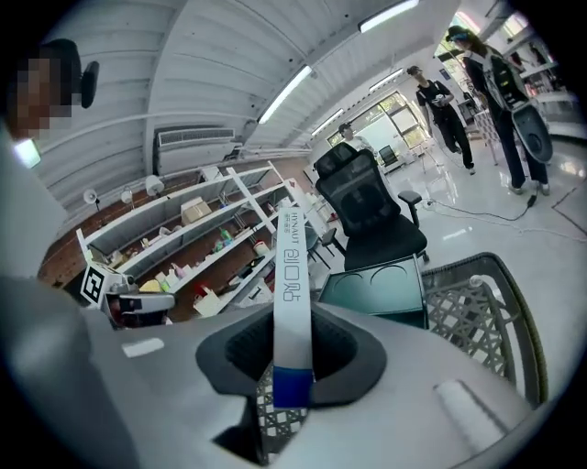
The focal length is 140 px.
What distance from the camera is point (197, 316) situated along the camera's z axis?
1234mm

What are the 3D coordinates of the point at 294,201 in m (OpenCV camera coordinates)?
(0.028, -0.675, 2.652)

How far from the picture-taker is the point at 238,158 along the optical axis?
2552 mm

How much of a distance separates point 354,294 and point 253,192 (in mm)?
2859

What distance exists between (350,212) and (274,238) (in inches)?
44.63

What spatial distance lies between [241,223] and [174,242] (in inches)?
45.16

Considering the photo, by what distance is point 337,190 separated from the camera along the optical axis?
103.0 cm

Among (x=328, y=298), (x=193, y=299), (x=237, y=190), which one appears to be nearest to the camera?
(x=328, y=298)

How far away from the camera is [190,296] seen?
145.2 cm

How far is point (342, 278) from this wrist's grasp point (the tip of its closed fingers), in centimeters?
30.0

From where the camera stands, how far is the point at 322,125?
3421mm

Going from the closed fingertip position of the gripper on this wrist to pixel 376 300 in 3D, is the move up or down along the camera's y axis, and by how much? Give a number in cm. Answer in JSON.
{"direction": "down", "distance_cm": 7.7}

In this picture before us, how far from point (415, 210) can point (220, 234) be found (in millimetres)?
2357

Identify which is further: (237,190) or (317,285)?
(237,190)

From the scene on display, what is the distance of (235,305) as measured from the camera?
4.488ft

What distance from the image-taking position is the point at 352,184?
0.963 metres

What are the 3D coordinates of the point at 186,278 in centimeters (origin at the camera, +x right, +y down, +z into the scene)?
(-101.1, 41.3, 108.4)

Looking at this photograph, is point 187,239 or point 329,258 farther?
point 329,258

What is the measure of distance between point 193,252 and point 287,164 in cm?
370.9

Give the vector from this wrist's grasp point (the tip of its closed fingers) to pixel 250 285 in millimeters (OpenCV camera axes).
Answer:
(-505, 549, 1461)

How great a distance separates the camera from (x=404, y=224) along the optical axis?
2.489 ft

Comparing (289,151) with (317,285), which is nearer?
(317,285)

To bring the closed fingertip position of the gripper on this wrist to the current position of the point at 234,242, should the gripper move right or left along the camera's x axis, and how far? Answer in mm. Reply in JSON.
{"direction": "left", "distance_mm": 689}

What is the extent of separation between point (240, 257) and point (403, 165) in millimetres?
5448

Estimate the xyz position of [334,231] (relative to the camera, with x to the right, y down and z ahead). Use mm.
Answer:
(292, -30, 963)

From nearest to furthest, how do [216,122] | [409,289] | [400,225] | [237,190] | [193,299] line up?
[409,289] < [400,225] < [193,299] < [216,122] < [237,190]

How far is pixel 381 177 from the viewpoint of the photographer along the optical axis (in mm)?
857
